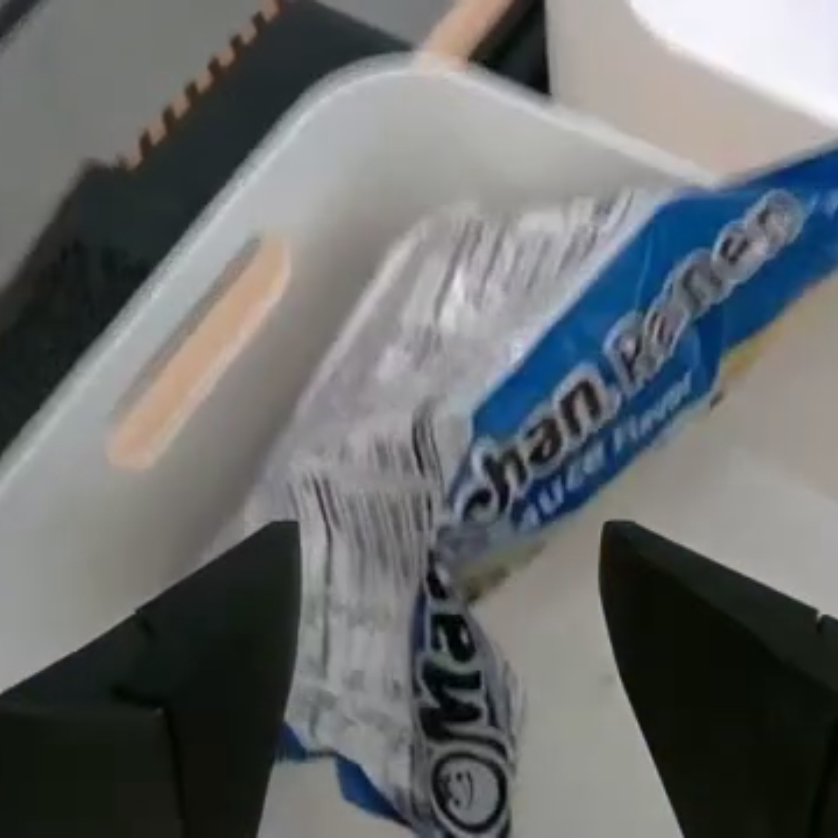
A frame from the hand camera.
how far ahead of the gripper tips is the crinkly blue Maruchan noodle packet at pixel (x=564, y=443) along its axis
18 mm

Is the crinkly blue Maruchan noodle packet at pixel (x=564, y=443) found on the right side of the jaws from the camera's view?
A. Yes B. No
A

